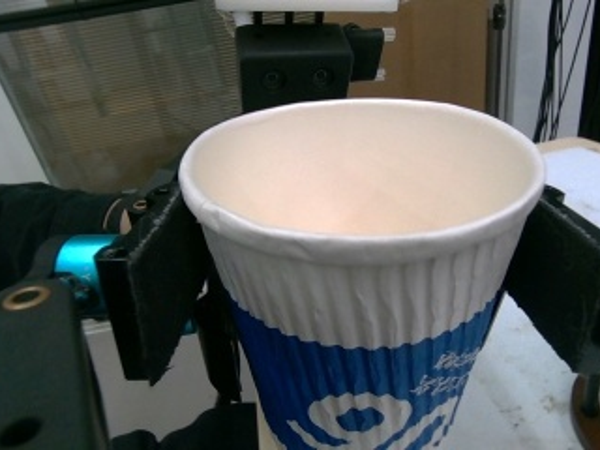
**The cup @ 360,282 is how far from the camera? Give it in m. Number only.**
0.06

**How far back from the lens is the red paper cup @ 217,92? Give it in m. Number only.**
red paper cup not visible

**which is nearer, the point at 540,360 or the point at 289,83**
point at 289,83

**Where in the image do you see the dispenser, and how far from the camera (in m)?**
not in view

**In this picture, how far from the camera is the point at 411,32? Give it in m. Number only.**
1.76

